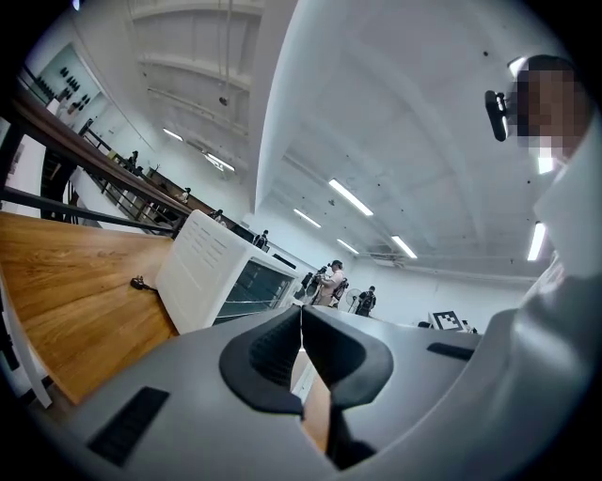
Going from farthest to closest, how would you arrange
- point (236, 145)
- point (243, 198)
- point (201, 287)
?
point (243, 198) → point (236, 145) → point (201, 287)

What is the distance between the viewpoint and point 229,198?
482.4cm

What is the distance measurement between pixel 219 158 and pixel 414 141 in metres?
5.481

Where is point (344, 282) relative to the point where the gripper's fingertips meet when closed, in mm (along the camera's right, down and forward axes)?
(825, 784, 2384)

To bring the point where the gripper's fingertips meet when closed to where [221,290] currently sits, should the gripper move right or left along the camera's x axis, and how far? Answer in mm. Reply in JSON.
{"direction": "left", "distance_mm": 147}

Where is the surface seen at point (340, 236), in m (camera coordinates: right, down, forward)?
(1.727, -0.040, 5.942)

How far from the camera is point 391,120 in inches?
66.91

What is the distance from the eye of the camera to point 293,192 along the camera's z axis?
520.4cm

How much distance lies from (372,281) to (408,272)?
1.492 meters

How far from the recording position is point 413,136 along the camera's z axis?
5.632ft

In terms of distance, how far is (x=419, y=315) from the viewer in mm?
3255

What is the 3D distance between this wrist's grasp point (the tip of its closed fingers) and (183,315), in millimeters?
293

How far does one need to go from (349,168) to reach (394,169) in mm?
1030

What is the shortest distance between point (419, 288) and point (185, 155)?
9492 millimetres

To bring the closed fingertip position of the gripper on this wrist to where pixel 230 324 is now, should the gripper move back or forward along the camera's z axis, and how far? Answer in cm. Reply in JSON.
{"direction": "back", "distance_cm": 3.8}

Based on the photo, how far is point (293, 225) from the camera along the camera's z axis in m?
5.650

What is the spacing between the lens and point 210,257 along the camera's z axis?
255 mm

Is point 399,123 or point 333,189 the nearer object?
point 399,123

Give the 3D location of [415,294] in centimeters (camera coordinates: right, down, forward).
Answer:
(384.2, 191.3, 376.7)

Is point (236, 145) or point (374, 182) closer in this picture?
point (374, 182)

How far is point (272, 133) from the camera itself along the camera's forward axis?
5.570ft

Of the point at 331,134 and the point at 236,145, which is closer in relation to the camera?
the point at 331,134

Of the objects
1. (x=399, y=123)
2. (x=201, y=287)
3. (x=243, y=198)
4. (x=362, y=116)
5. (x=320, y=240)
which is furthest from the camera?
(x=320, y=240)

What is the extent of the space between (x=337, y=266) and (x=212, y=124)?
511.3cm

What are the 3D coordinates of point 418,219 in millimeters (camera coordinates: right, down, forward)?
(3305, -499, 3280)

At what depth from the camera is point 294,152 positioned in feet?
11.167

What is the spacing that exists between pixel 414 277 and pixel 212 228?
590.7 cm
